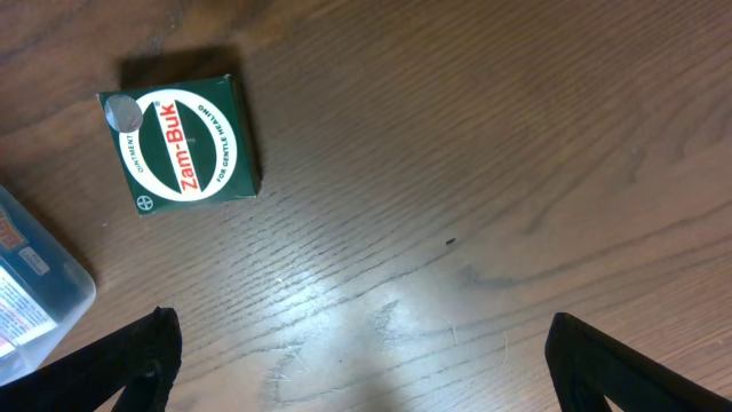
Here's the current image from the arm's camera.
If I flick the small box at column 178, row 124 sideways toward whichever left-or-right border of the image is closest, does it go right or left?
left
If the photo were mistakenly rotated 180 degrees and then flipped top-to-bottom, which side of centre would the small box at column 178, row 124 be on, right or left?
right
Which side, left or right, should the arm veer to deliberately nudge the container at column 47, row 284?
left
